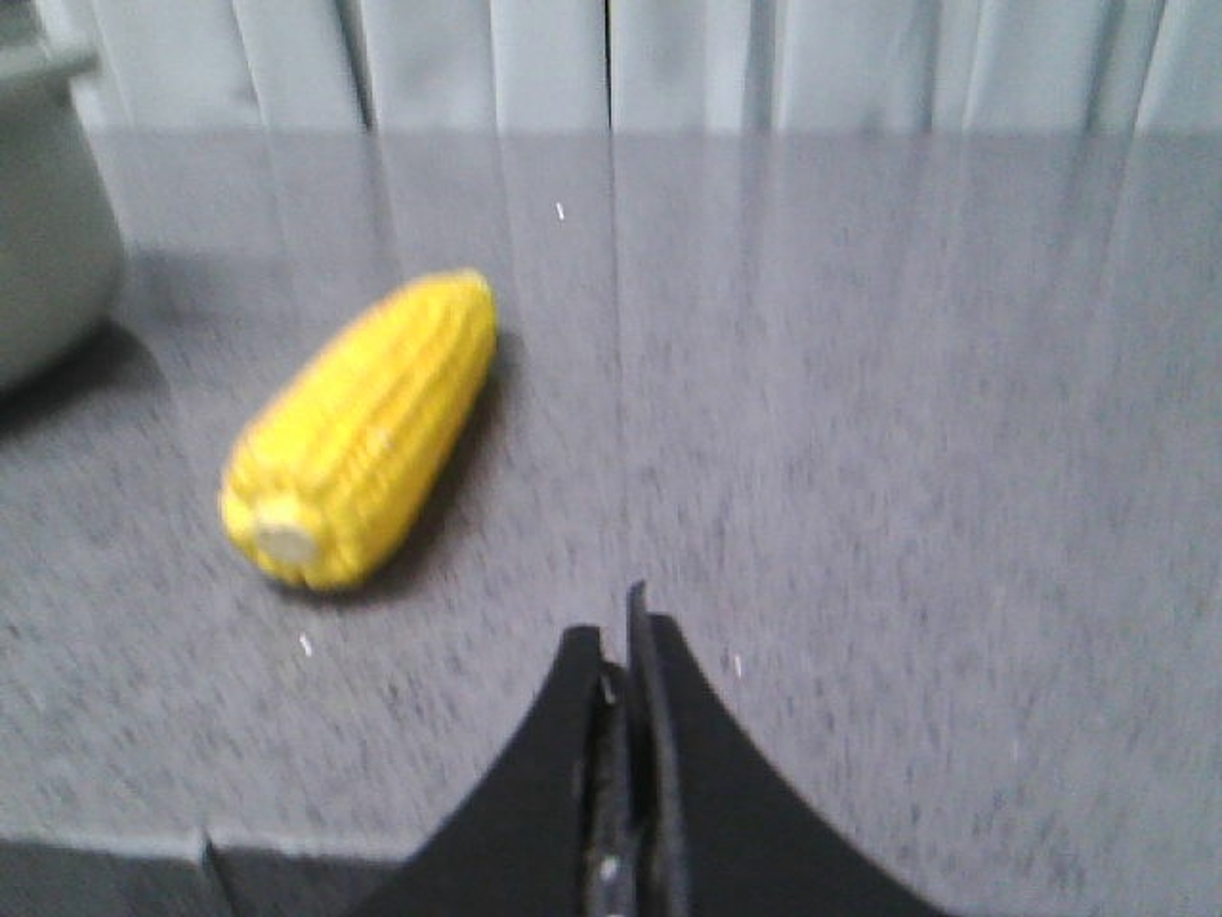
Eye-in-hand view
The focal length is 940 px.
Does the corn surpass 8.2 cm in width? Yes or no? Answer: No
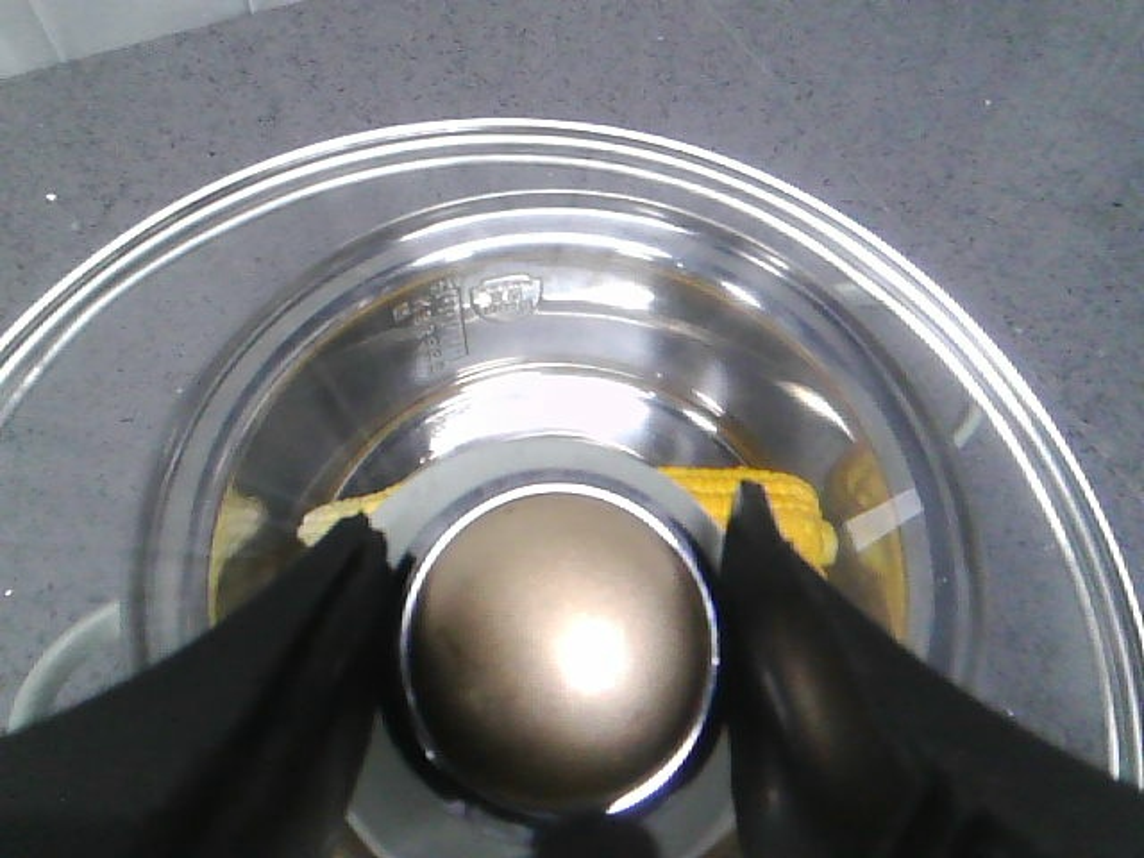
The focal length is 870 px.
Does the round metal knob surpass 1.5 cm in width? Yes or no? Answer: Yes
